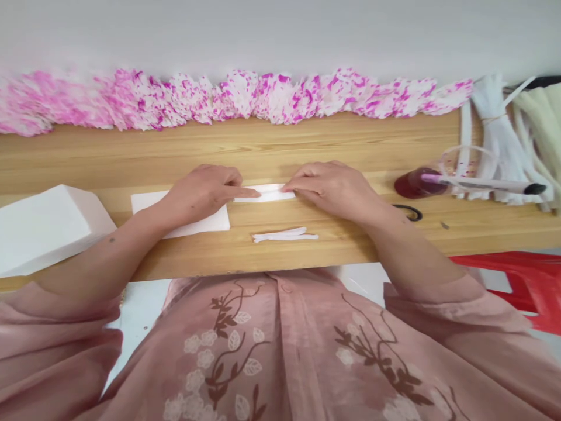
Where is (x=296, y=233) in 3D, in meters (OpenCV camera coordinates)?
(0.021, 0.042, 0.269)

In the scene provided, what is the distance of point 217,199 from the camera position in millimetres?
210

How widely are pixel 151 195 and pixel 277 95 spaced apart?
27.6cm

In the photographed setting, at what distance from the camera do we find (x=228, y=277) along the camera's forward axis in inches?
10.70

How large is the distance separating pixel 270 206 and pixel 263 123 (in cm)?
19.2

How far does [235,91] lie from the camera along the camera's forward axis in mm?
265

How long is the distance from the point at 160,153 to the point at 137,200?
0.365ft

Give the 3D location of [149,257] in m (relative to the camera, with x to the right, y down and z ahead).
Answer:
(-0.184, 0.088, 0.230)

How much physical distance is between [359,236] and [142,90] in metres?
0.42

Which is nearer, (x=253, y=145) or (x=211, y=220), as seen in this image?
(x=211, y=220)

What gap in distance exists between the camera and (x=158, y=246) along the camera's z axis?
0.24 metres

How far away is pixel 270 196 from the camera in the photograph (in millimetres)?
283

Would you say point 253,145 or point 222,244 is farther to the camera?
point 253,145

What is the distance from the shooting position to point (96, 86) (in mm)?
197

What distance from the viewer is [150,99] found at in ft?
0.77

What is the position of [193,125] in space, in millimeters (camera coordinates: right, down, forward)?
(-149, -193, 291)

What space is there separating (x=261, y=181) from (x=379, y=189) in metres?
0.19

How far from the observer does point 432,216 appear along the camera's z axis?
12.84 inches

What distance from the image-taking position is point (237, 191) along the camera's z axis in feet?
0.74

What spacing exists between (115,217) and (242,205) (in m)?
0.19
